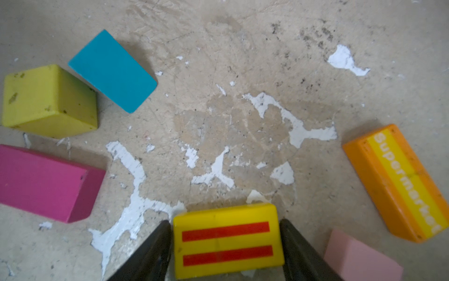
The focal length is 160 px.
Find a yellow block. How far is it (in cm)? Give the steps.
Position in the image: (226, 240)
Endpoints: (174, 247), (280, 233)
Size in pixels = sqrt((280 - 174)^2 + (247 - 233)^2) = 107 px
Physical size: about 5.6 cm
Distance = focal length * physical size / size in pixels = 160 * 5.6 / 107 = 8.4 cm
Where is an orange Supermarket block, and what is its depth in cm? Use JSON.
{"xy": [403, 190], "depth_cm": 8.9}
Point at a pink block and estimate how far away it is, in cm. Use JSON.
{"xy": [50, 186], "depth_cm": 9.0}
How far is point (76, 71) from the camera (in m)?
0.09
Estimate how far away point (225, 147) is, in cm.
11.0
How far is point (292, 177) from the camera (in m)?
0.11
